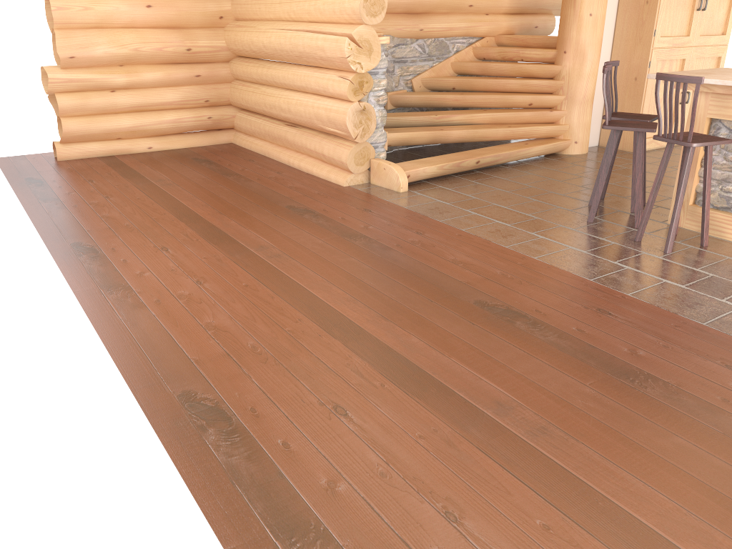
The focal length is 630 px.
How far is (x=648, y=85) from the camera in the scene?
8189 millimetres

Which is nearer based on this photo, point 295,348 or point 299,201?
point 295,348

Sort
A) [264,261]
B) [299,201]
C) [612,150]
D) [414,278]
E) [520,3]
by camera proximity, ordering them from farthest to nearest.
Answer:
[520,3], [299,201], [612,150], [264,261], [414,278]

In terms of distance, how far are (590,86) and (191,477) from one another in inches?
291

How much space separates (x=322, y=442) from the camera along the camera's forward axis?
9.03 ft

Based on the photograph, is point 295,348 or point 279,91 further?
point 279,91

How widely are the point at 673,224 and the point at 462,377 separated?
8.64ft

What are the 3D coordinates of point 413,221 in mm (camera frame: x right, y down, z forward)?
(427, -478, 5694)

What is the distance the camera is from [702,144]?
4.62m

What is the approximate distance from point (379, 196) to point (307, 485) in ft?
14.1

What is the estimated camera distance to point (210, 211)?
5.96m

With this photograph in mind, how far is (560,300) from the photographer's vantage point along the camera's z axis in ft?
13.5

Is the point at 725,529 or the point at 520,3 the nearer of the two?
the point at 725,529

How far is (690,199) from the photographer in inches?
213

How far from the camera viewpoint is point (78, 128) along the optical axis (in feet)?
26.2

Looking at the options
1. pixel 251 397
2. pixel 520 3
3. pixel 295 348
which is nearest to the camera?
pixel 251 397

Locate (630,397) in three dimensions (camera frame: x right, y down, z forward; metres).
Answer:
(1.28, 0.60, 3.07)

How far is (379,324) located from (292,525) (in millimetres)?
1645

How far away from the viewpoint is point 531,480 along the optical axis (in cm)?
253

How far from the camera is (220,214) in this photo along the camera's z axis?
5895 mm

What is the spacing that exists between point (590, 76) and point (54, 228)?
650 cm

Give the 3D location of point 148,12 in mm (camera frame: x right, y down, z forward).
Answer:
(-2755, -3316, 8024)

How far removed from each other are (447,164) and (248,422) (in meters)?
4.76
